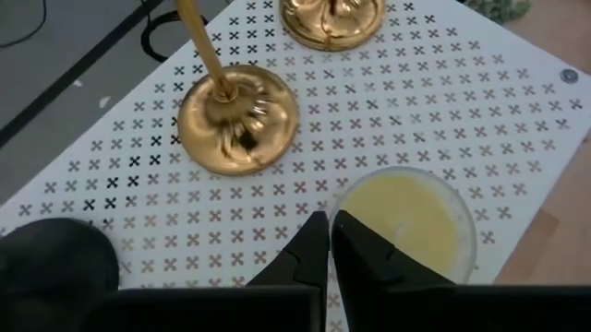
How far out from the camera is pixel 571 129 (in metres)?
0.163

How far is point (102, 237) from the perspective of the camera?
0.491 feet

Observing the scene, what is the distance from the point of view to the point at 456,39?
0.183 metres

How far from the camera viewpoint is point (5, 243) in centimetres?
14.2

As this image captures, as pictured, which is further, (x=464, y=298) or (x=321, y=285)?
(x=321, y=285)

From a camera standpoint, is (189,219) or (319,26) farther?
(319,26)

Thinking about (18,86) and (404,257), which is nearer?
(404,257)

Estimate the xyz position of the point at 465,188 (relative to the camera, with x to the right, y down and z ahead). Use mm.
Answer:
(87, 10, 155)

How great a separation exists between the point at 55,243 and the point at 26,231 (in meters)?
0.018

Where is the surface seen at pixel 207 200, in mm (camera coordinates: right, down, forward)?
(-48, 17, 158)

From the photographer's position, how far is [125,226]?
154 millimetres

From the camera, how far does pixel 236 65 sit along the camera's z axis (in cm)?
17.7

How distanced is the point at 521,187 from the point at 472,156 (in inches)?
1.12

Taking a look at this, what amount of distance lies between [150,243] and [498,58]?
0.224 metres

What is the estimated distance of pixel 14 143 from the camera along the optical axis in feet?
4.093

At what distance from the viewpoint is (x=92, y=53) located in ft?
4.471

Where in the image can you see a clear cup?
(405, 221)

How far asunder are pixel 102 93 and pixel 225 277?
4.807ft
